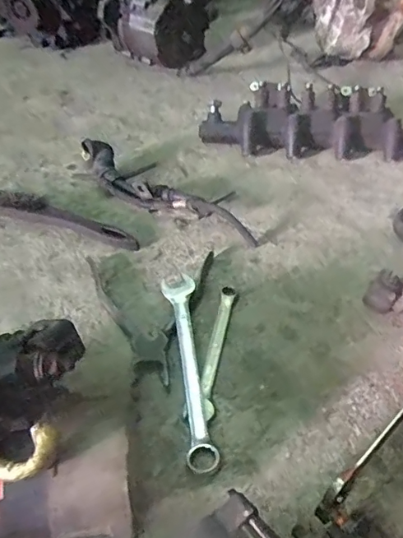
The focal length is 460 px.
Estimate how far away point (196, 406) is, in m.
0.453
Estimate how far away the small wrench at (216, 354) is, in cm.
48.7
